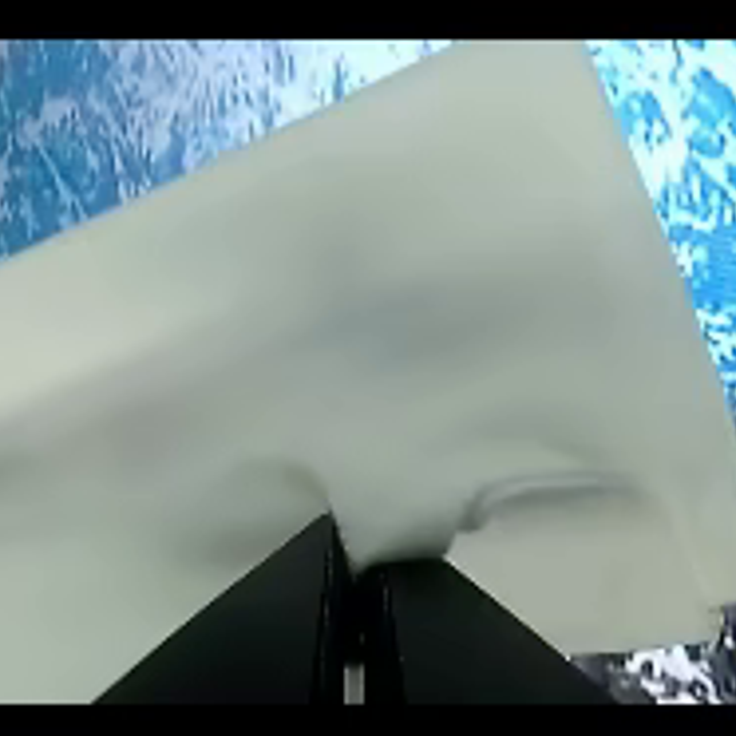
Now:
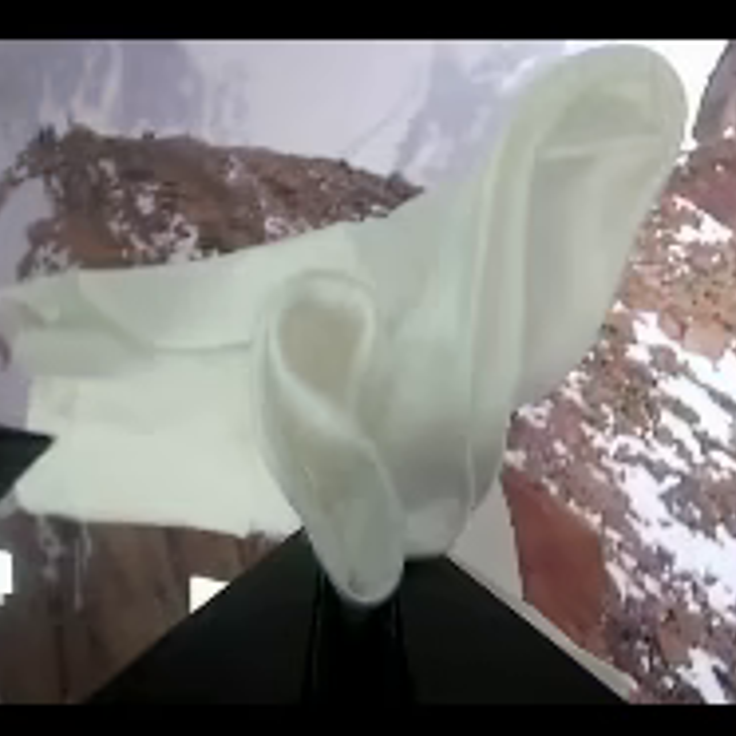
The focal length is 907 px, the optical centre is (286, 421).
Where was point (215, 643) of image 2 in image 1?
on the gripper
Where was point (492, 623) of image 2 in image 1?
on the gripper
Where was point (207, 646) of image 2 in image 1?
on the gripper
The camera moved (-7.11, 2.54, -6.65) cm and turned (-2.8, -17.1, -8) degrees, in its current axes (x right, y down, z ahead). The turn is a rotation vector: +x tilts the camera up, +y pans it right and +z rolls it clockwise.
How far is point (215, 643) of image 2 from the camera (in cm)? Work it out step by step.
Match in image 1: it moves with the camera, so can't triangulate
Depth by eye ≈ 12.1 cm
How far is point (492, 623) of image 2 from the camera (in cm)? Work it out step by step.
Match in image 1: it moves with the camera, so can't triangulate
Depth by eye ≈ 13.2 cm
